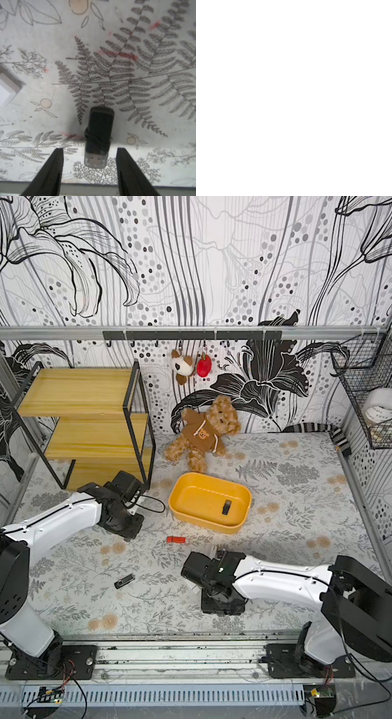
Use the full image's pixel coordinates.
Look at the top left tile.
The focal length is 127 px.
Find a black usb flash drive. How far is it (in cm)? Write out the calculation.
Position in the image: (99, 126)
Edges: (84, 135), (110, 138)
Span in the image = √((110 - 84)² + (138 - 135)²) = 26 px
True span ≈ 2.0 cm
Depth = focal length · true span / span in the image = 127 · 2.0 / 26 = 9.8 cm
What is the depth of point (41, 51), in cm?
8.2
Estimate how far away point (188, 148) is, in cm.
10.4
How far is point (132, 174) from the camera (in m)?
0.07
